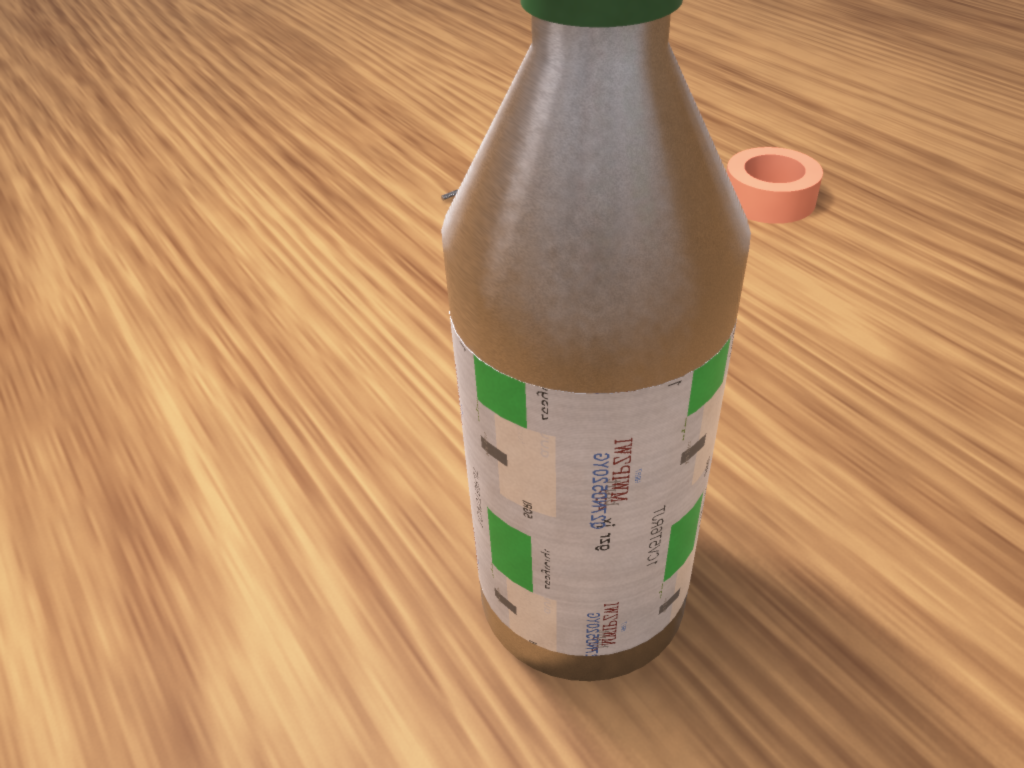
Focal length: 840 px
**Question:** What distance is the point at column 733, row 170 from the camera at? In metres, please. Round it. Just the number.
**Answer:** 0.45

**Question:** From the camera's point of view, which is nearer: the point at column 890, row 293 or the point at column 641, row 23?
**Answer:** point at column 641, row 23

**Question:** Depth to the point at column 178, row 658, please. In metres, please. Round it. Just the number.
**Answer:** 0.27

